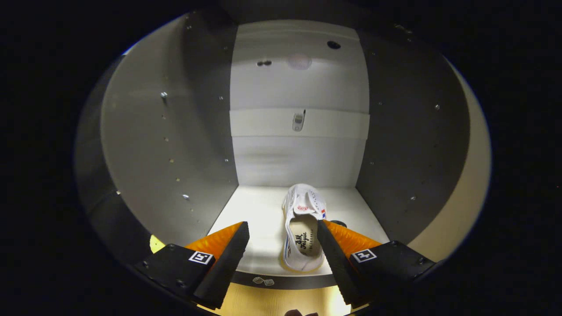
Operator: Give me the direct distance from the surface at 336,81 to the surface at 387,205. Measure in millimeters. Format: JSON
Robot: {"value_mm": 339}
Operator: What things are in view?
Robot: A white shoe, two black and orange gripper fingers with square markers, a pale back wall, grey side walls and a pale floor.
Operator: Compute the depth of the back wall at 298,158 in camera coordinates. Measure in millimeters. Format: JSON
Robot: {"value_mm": 364}
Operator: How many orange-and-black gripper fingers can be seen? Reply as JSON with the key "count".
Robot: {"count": 2}
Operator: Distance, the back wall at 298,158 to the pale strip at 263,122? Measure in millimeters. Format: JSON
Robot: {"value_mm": 134}
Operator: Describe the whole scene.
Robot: A wide-angle camera looks into a box-like space with a pale back wall and darker grey side walls. A white shoe with dark writing on its insole rests on the pale floor. Two black and orange gripper fingers reach in from the bottom of the view.
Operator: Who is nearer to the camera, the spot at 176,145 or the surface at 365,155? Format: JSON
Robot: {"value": "spot at 176,145"}
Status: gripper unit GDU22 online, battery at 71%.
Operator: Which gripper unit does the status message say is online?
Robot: Unit GDU22
